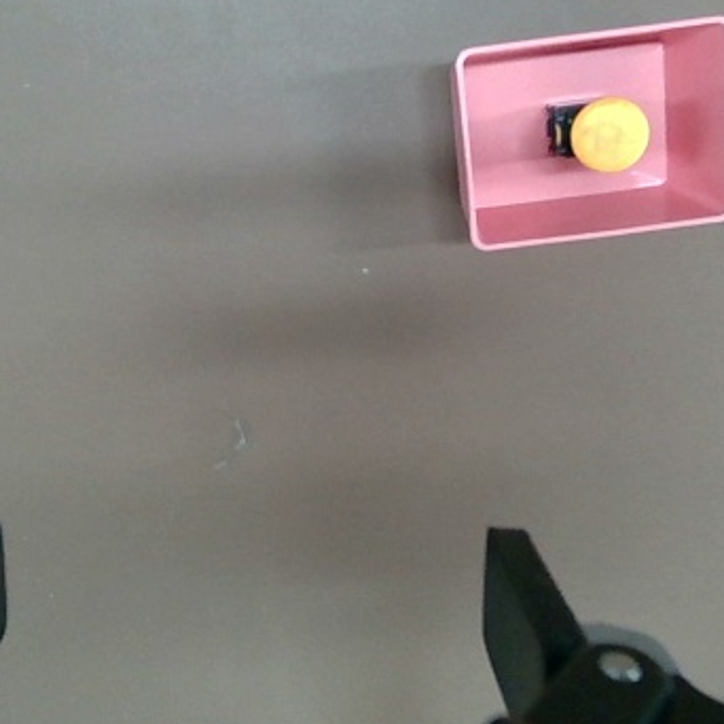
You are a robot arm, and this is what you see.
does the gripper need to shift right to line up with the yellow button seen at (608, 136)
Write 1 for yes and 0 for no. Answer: 1
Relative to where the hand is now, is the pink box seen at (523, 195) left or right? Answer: right
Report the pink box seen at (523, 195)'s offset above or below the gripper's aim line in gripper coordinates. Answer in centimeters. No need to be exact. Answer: 5 centimeters up
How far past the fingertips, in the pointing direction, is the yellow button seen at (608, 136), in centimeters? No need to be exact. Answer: roughly 27 centimeters
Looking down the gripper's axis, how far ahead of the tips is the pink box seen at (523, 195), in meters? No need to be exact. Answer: roughly 0.35 meters
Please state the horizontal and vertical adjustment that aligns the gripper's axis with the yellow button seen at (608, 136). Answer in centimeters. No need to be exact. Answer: 17 centimeters to the right; 9 centimeters up
